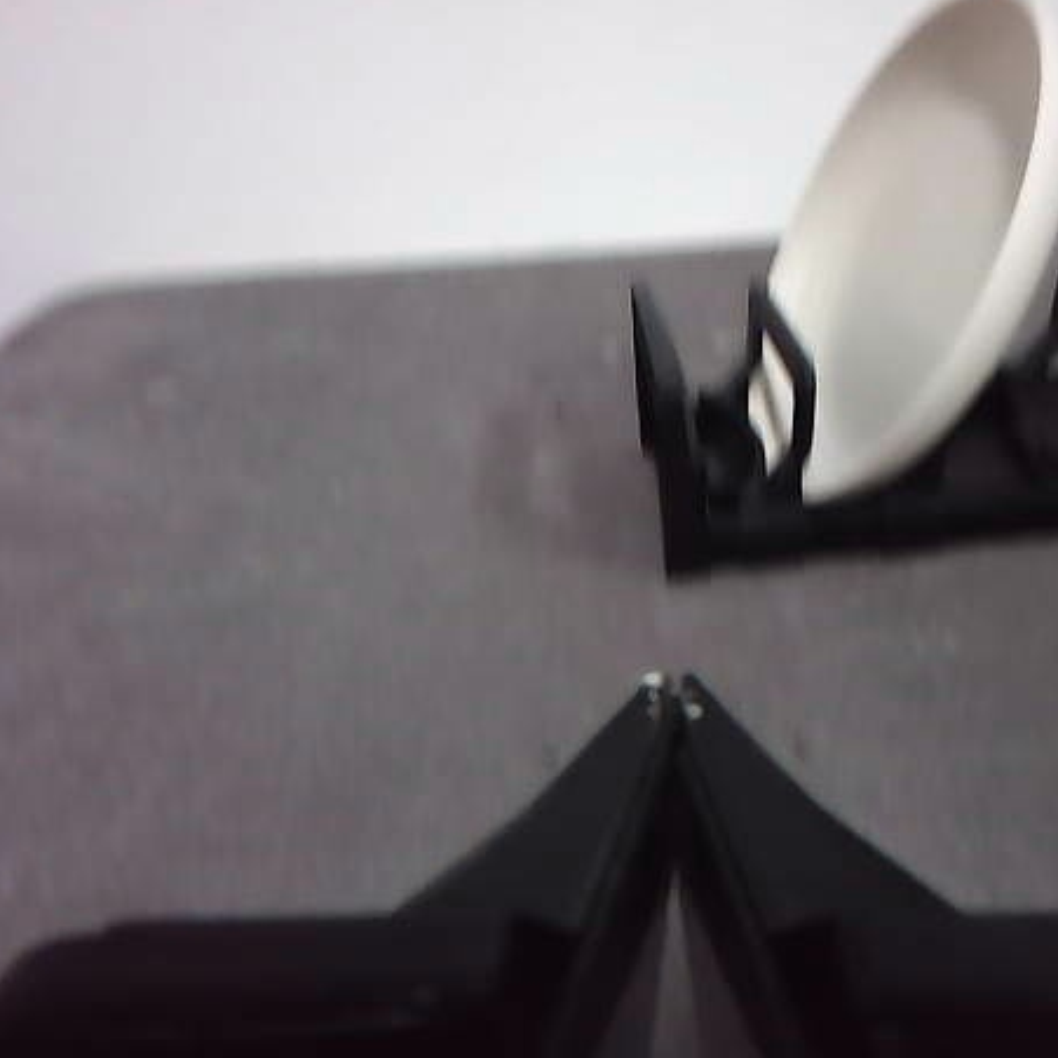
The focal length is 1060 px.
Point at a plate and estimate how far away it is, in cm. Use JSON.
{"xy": [918, 242], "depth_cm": 41.3}
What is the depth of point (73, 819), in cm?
29.8
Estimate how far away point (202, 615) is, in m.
0.379
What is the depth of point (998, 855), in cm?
27.5
